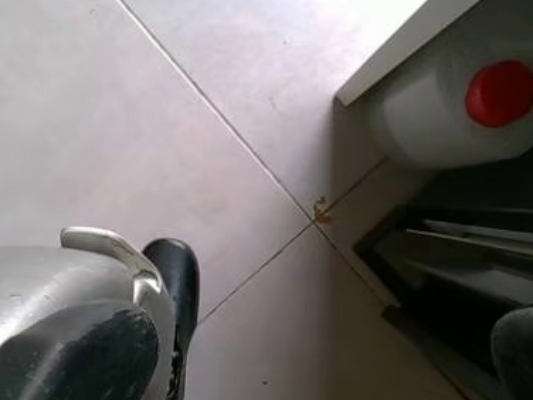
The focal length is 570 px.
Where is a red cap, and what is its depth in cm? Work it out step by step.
Location: (525, 80)
Edge pixels: (501, 61), (501, 126)
Size in the image = 126 - 61 = 65 px
Real size: about 4.4 cm
Depth = focal length * real size / size in the image = 570 * 4.4 / 65 = 38.6 cm
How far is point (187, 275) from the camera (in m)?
0.604
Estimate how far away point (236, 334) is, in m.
0.642
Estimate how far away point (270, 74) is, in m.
0.605
